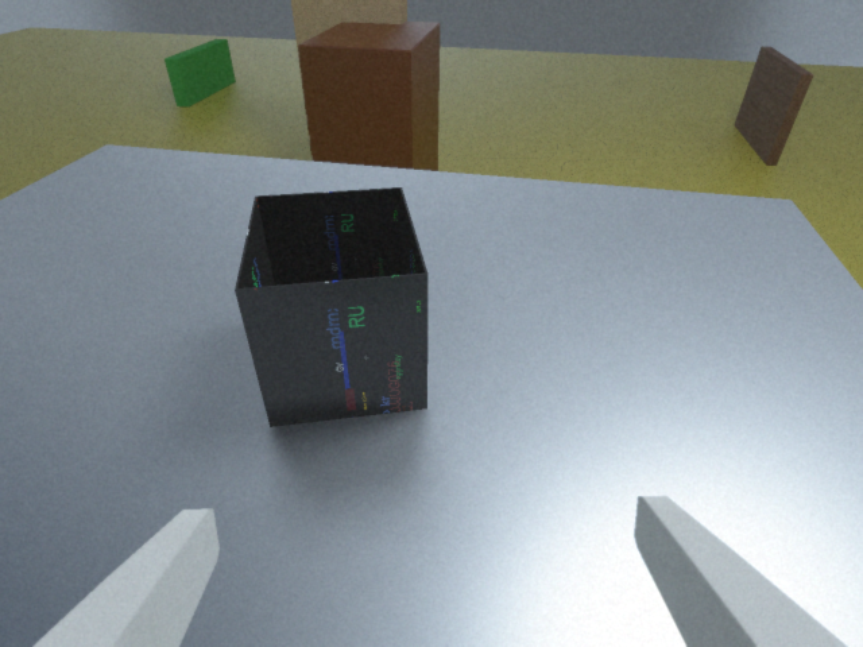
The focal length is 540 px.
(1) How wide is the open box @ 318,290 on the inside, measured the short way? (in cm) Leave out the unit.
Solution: 10.8
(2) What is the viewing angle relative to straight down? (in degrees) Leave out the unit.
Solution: 52
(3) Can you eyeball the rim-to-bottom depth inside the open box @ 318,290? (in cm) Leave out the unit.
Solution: 11.3
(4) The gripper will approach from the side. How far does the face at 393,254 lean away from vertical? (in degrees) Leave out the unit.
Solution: 0
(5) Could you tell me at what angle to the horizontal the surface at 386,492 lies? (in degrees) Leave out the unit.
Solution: 0
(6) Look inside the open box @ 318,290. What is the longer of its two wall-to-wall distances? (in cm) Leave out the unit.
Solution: 12.4
